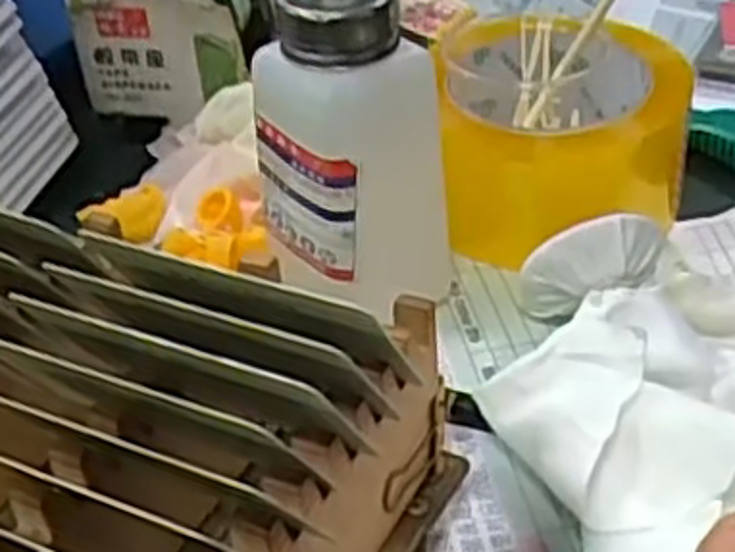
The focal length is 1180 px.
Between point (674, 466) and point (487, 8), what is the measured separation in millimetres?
281

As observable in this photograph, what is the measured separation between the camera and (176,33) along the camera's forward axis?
0.51m

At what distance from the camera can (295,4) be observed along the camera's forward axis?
37.2 centimetres

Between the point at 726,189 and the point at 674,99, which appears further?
the point at 726,189

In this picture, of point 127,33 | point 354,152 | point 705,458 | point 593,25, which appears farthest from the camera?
point 127,33

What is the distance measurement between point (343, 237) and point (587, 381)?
0.10 meters

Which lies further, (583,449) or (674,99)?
(674,99)

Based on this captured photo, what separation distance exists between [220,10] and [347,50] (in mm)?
142

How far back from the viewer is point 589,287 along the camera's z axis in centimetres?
40.6

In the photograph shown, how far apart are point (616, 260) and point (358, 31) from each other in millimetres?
117

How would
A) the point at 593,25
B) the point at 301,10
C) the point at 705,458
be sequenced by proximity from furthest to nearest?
1. the point at 593,25
2. the point at 301,10
3. the point at 705,458

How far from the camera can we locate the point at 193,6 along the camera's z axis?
49.5cm

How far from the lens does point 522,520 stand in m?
0.36

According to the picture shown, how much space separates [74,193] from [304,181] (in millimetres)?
207

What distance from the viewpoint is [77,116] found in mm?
554

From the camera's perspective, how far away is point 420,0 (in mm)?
631

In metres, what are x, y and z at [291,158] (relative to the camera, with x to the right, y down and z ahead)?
(-0.025, -0.039, 0.392)

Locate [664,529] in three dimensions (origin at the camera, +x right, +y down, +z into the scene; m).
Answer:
(0.084, 0.072, 0.336)

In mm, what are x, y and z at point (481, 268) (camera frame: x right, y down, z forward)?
(44, -3, 458)

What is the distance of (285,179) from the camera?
15.77 inches

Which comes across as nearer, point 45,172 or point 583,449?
point 583,449

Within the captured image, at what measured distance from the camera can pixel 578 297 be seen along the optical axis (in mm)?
409

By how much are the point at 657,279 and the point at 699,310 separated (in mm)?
19
